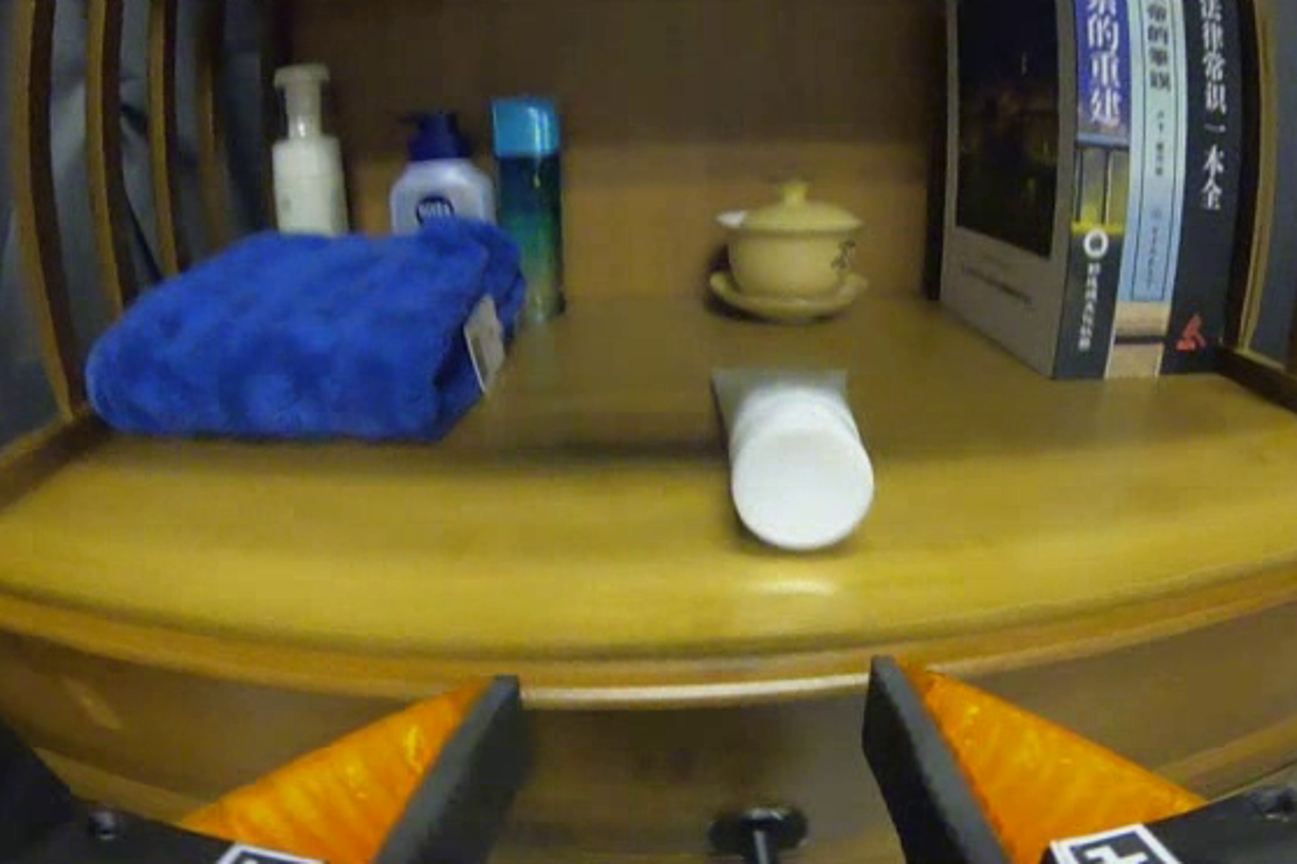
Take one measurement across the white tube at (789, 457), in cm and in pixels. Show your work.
Physical span ≈ 3.5 cm
Edges: (727, 468), (865, 445)
Span in the image = √((865 − 727)² + (468 − 445)²) = 140 px
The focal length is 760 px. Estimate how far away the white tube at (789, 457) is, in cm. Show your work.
Depth = focal length × physical span ÷ span in the image = 760 × 3.5 ÷ 140 = 19.0 cm
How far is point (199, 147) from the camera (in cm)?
33.4
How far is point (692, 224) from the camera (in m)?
0.491
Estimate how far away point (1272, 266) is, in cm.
28.8
